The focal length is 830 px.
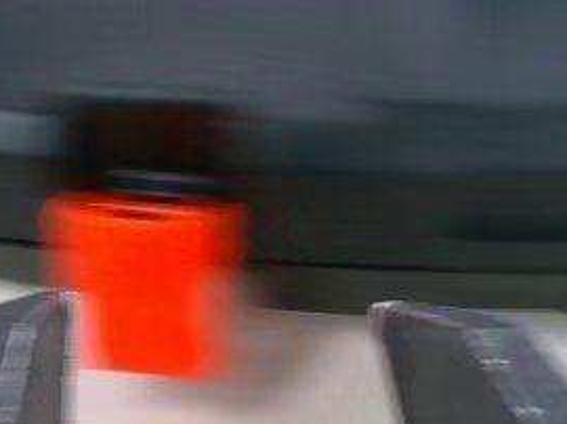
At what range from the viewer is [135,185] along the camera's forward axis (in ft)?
0.487

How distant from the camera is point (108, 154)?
0.484ft

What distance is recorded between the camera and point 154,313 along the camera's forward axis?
13.1 centimetres

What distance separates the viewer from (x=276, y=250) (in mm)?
156

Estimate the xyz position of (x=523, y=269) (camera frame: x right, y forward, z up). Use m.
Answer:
(0.044, 0.159, -0.011)

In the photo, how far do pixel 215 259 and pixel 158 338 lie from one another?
0.053 ft

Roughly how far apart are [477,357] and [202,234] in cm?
5.8

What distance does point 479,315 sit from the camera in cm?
9.2

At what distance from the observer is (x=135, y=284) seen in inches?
5.12

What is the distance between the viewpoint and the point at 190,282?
0.130 m

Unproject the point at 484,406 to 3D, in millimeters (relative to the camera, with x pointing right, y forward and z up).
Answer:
(18, 78, -18)

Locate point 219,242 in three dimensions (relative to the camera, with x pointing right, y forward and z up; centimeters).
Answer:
(-1.0, 13.1, -0.5)

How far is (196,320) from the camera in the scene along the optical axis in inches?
5.17

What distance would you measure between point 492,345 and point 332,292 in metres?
0.084

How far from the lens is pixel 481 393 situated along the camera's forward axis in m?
0.079
